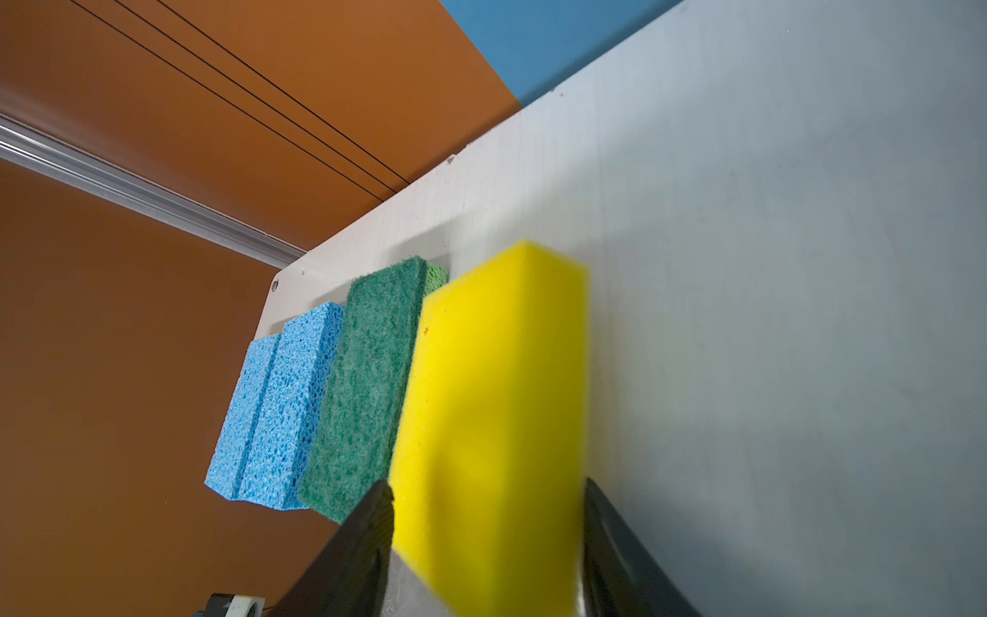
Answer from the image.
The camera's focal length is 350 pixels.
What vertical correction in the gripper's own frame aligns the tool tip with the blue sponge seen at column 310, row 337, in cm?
4.5 down
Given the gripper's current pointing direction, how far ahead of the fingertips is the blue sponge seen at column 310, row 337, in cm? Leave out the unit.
14.7
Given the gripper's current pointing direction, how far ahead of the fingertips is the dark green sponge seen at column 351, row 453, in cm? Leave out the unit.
5.2
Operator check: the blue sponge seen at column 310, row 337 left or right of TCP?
left
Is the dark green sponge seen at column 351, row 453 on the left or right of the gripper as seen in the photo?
left
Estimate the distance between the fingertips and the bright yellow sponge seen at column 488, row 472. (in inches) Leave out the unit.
0.4
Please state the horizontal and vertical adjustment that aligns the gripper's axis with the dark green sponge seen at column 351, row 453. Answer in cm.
5.8 to the left, 4.4 down
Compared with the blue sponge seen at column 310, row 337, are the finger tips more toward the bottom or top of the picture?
bottom
